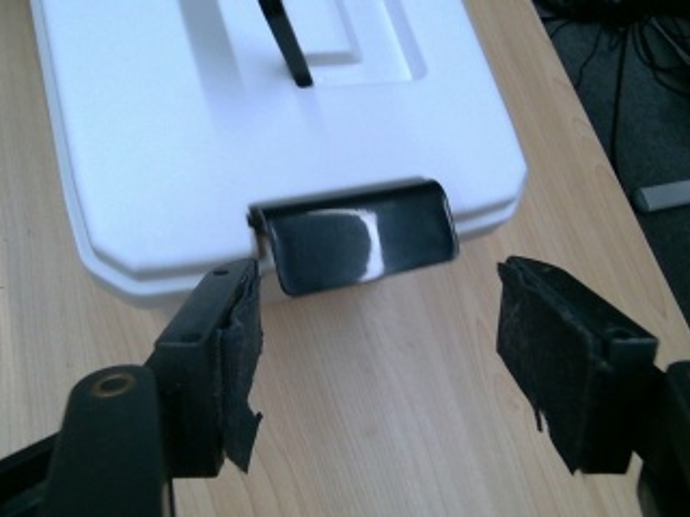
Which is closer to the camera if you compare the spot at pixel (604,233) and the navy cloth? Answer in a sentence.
I can't spot any navy cloth.

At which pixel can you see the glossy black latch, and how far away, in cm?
(359,235), 16.6 cm

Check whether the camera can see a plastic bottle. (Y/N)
N

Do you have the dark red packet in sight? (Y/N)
N

